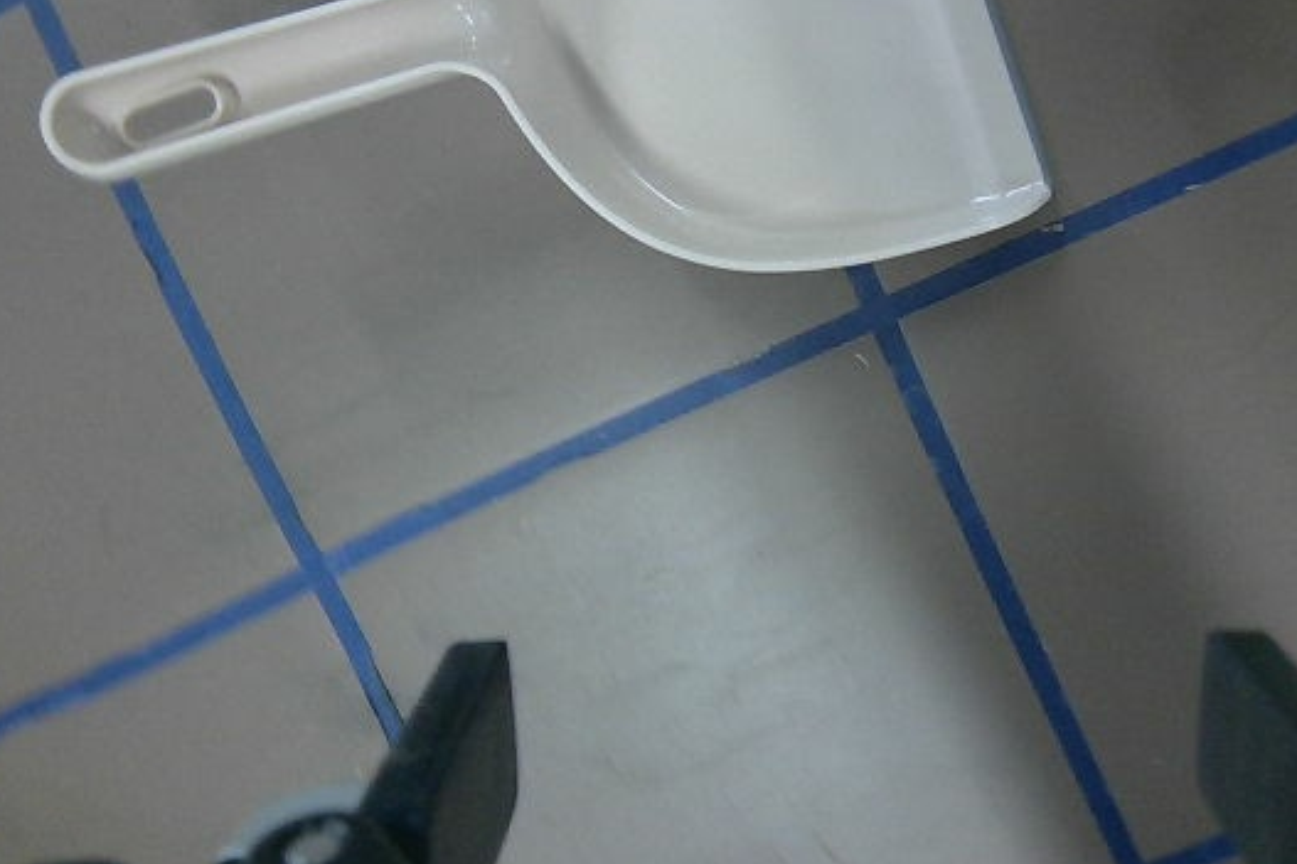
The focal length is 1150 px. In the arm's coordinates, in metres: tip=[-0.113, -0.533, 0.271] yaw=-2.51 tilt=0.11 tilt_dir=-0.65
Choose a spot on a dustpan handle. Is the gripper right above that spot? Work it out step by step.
Dustpan handle: at (126, 116)
Spot straight below the gripper: (844, 400)
Gap right in the picture ≈ -0.214 m
Gap up in the picture ≈ 0.098 m
Picture right, in the arm's axes = (cos(yaw), sin(yaw)) = (cos(-2.51), sin(-2.51)) = (-0.807, -0.590)
Picture up, in the arm's axes = (-sin(yaw), cos(yaw)) = (0.590, -0.807)
Move = gap right · picture right + gap up · picture up = -0.214 · (-0.807, -0.590) + 0.098 · (0.590, -0.807) = (0.231, 0.047) m
Target = tip + move = (-0.113, -0.533) + (0.231, 0.047) = (0.118, -0.486) m
Distance to move = √(0.231² + 0.047²) = 0.236 m
Lined up (within 0.02 m)? 0.236 ≥ 0.02, so no
